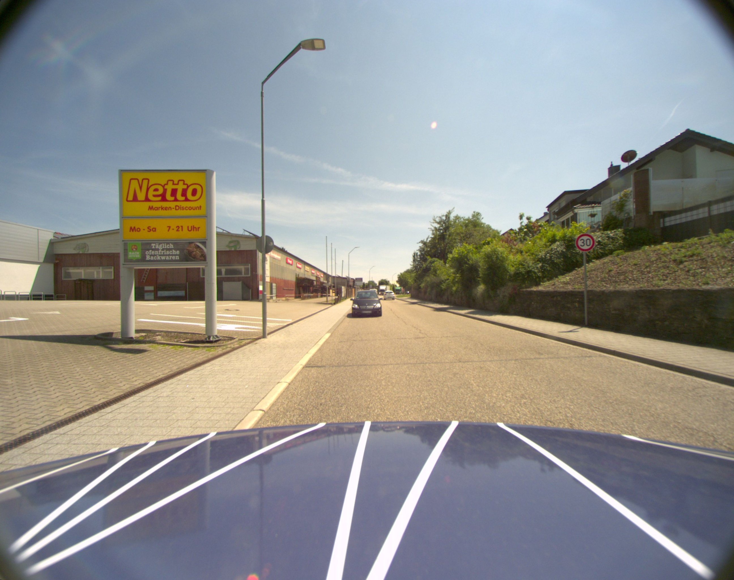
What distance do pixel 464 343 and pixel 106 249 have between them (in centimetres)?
3552

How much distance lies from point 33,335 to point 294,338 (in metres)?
6.80

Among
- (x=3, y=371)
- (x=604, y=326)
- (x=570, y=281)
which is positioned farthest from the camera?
(x=570, y=281)

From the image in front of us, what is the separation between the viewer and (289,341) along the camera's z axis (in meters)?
8.29

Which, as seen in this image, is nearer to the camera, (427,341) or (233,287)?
(427,341)

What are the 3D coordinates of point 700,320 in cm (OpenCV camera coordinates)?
(720, 60, 559)

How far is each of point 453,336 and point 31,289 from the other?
38123 millimetres

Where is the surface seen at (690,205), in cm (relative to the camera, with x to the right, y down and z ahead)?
(1549, -419, 1240)

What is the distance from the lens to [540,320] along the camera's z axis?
1083cm

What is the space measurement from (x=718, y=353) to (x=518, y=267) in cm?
850

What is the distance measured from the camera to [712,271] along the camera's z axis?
688cm

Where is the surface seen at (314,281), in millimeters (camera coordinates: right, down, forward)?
(-9999, -2072, 47672)

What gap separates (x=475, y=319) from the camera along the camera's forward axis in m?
12.3

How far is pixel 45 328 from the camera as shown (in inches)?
306

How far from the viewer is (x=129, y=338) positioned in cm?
711

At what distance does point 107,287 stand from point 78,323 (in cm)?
2441

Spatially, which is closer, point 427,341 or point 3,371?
point 3,371

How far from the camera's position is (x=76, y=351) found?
5.91 meters

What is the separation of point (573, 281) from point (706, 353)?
6332 millimetres

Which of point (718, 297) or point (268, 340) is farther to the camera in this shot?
point (268, 340)

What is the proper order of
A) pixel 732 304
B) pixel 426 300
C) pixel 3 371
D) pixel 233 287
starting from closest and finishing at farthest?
pixel 3 371, pixel 732 304, pixel 233 287, pixel 426 300

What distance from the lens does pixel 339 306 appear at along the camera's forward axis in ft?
82.0

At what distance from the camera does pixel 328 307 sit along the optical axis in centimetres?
2353
